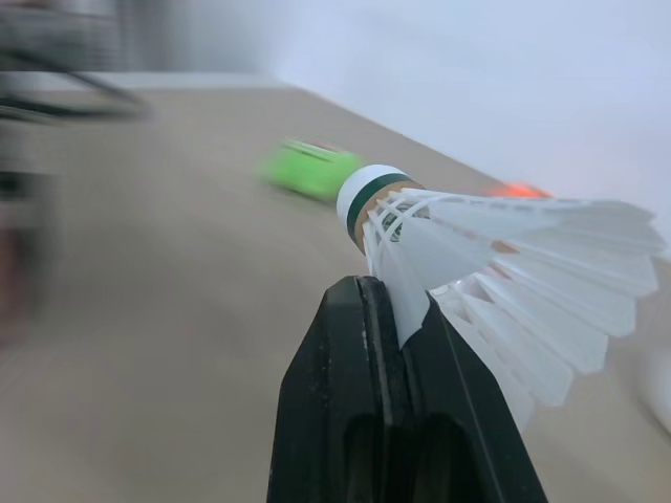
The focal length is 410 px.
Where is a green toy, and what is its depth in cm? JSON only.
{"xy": [310, 170], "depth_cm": 42.4}
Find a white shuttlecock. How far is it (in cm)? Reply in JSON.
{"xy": [537, 278], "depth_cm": 11.5}
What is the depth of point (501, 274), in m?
0.118
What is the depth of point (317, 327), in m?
0.071
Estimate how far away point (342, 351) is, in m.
0.063
